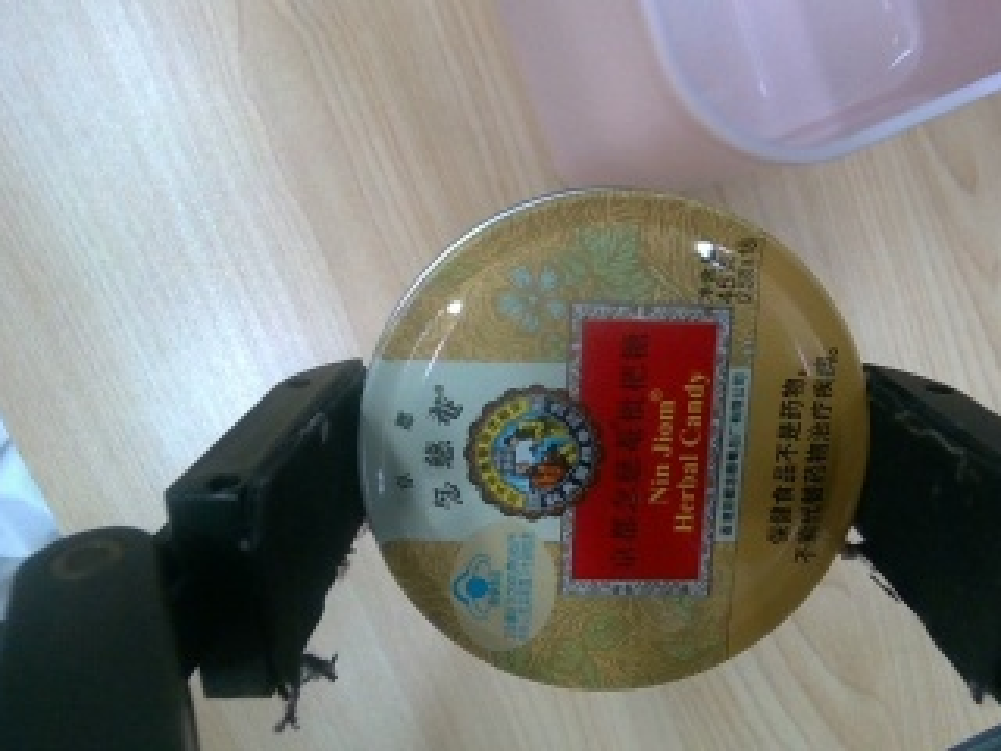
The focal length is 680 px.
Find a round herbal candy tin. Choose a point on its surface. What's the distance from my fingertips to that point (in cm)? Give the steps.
Where the fingertips would meet: pixel (590, 414), depth ≈ 11.2 cm
Round herbal candy tin: pixel (614, 430), depth ≈ 8.4 cm
Forward = object depth − fingertip depth = 8.4 − 11.2 = -2.8 cm
Right of the fingertips ≈ 0.1 cm
Down from the fingertips ≈ 0.0 cm
Distance = √(forward² + right² + down²) = √((-2.8)² + 0.1² + 0.0²) = 2.8 cm
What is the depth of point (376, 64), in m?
0.220
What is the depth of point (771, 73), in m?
0.237
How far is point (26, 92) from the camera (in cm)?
20.7
